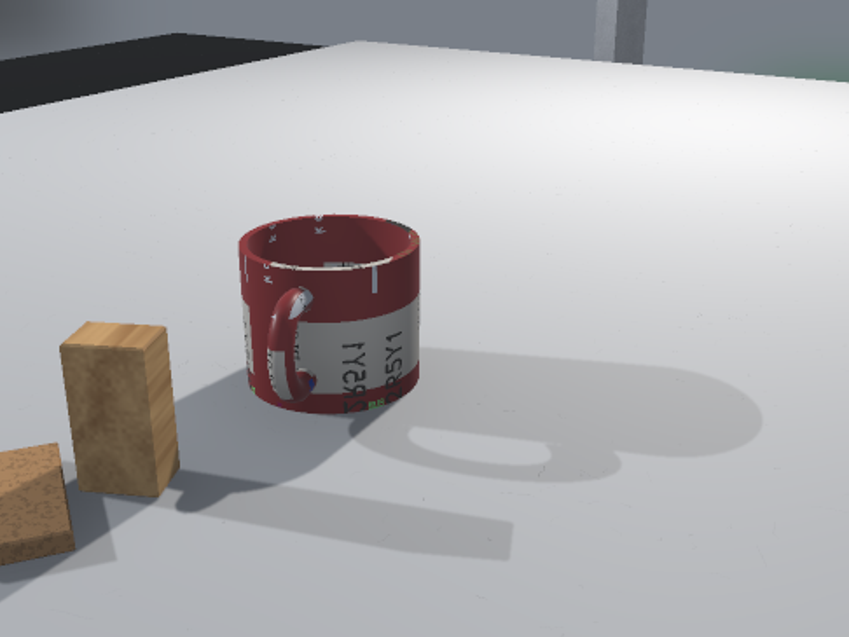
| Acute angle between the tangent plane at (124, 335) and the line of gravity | 90 degrees |
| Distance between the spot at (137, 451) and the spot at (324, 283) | 0.09 m |
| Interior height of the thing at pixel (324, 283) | 0.06 m |
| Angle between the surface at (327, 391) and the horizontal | 89 degrees |
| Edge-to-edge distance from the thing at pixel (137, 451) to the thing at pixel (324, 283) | 0.04 m |
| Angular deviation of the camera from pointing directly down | 68 degrees |
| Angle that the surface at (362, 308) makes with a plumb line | 0 degrees |
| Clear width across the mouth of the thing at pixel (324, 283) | 0.07 m |
